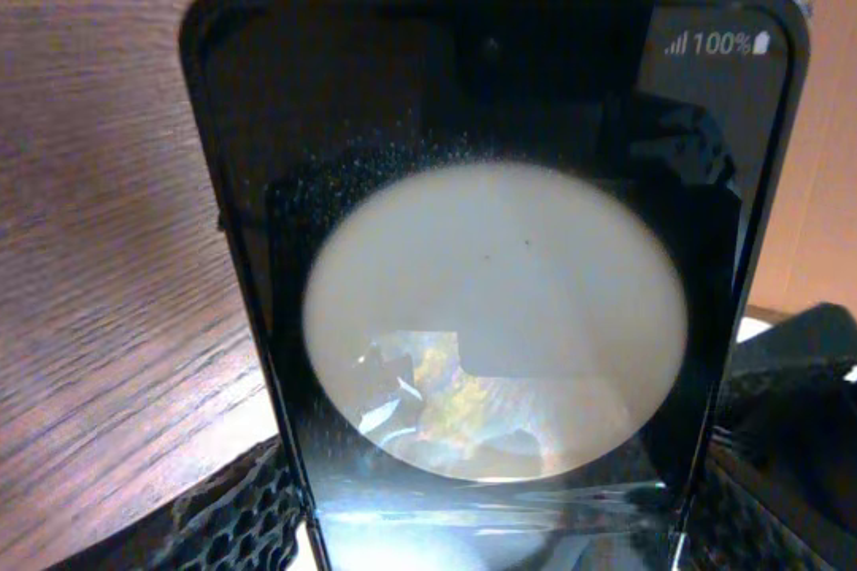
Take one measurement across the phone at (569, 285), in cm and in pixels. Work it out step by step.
True size: about 7.5 cm
Edges: (242, 285), (748, 285)
Size in pixels = 748 - 242 = 506 px
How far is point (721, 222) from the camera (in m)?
0.071
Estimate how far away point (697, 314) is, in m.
0.079
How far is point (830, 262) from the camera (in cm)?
79.1
